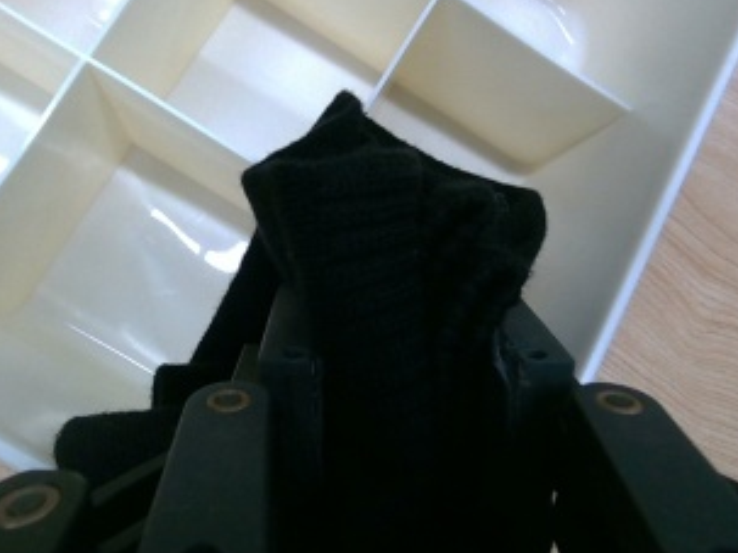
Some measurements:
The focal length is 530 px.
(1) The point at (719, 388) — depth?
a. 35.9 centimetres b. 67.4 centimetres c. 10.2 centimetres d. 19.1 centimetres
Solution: d
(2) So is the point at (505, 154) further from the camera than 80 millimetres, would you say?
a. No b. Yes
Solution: b
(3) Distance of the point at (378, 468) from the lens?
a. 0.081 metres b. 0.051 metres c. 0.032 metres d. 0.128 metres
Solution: a
